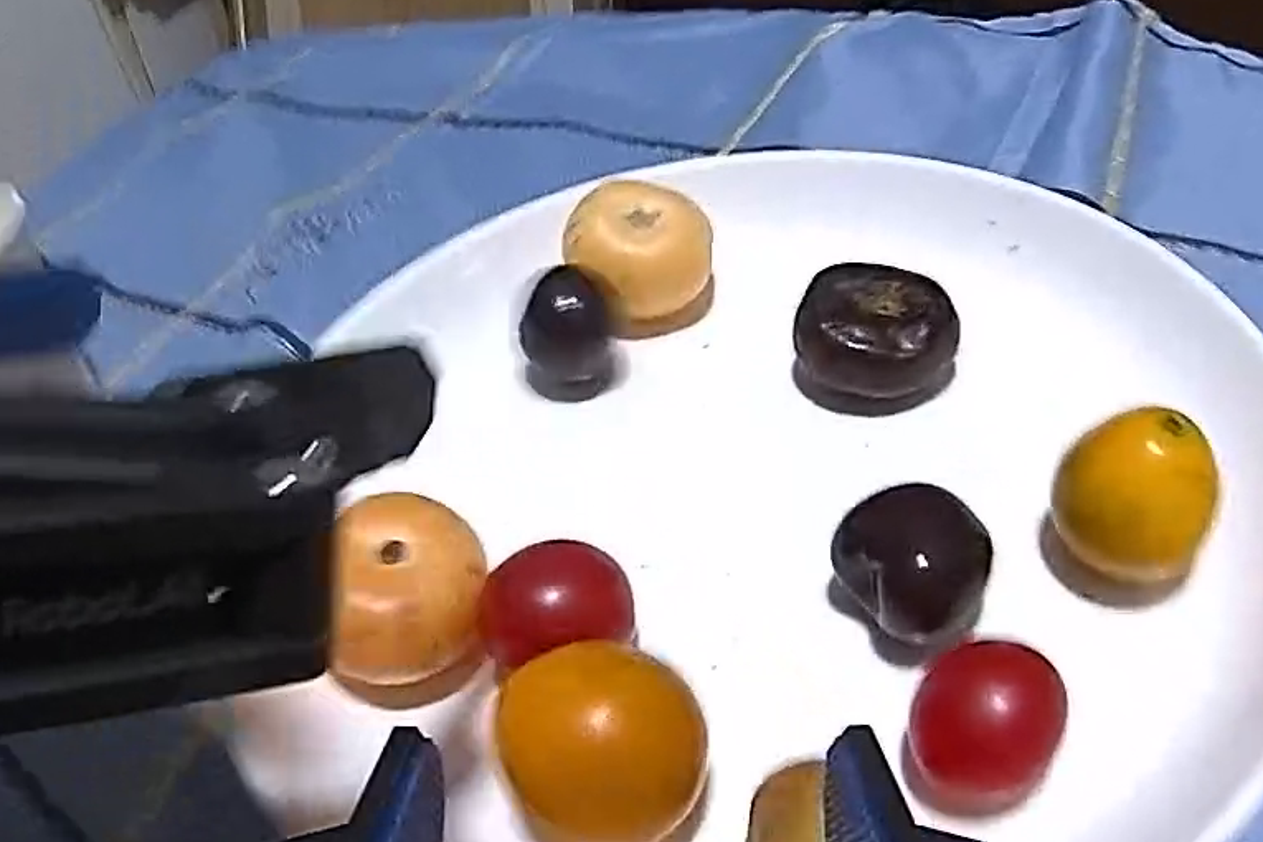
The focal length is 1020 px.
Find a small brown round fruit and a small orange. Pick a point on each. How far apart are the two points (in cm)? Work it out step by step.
Small brown round fruit: pixel (405, 552), depth ≈ 20.8 cm
Small orange: pixel (598, 730), depth ≈ 16.8 cm
Offset across the image ≈ 5.0 cm
Depth offset = 20.8 - 16.8 = 4.0 cm
Distance = sqrt(offset across the image^2 + depth offset^2) = sqrt(5.0^2 + 4.0^2) = 6.4 cm
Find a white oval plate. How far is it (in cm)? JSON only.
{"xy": [699, 469], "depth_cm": 25.7}
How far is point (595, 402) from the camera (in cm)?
28.0
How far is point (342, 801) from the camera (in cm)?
18.1
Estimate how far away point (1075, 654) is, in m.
0.199
